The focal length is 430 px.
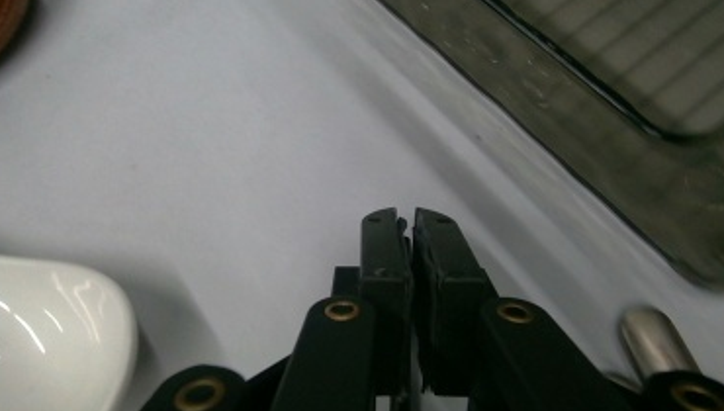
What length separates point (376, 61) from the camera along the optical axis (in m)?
0.138

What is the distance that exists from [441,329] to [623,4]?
133 millimetres

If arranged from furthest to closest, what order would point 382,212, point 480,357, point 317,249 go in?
point 317,249
point 382,212
point 480,357

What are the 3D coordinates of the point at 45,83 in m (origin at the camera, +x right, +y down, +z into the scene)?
(-0.107, -0.041, 0.143)

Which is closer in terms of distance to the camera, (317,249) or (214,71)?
(317,249)

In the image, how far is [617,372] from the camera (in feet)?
0.323

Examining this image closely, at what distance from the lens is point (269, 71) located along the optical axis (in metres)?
0.139

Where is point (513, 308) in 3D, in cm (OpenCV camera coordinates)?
(2.4, 1.6, 6.7)

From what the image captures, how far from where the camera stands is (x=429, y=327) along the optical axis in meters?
0.074

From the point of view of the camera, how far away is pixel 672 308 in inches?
4.13

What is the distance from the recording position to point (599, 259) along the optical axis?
0.110 metres

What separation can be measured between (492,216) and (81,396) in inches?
4.54

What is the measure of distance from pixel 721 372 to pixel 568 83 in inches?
3.04

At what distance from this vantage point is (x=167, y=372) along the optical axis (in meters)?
0.106

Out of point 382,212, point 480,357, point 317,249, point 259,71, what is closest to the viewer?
point 480,357

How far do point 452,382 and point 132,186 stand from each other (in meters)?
0.106

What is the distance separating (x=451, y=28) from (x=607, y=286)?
0.268ft

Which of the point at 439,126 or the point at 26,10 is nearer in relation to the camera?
the point at 439,126

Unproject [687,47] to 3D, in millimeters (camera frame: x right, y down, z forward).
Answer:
(102, -49, 132)

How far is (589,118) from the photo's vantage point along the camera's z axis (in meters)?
0.100

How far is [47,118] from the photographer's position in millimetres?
138

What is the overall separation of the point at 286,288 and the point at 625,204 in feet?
0.294

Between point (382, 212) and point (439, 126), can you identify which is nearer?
point (382, 212)
